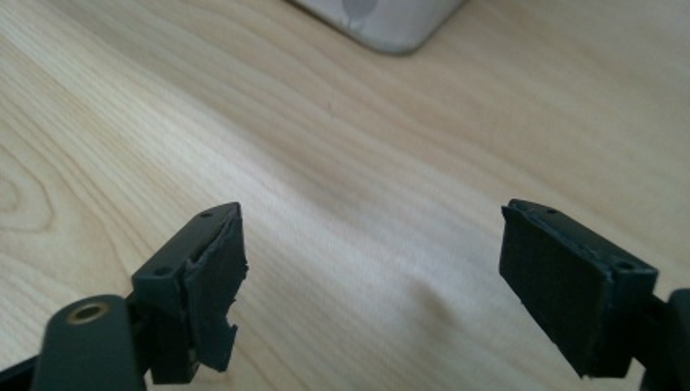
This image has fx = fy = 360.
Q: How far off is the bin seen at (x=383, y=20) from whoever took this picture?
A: 0.159 m
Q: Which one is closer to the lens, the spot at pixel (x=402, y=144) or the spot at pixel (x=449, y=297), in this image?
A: the spot at pixel (x=449, y=297)
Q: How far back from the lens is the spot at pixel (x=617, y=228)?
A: 0.146 m
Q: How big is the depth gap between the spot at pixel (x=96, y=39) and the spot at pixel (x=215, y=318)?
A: 0.082 m
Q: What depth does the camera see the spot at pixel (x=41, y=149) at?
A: 0.129 m
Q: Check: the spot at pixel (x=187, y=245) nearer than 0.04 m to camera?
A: no
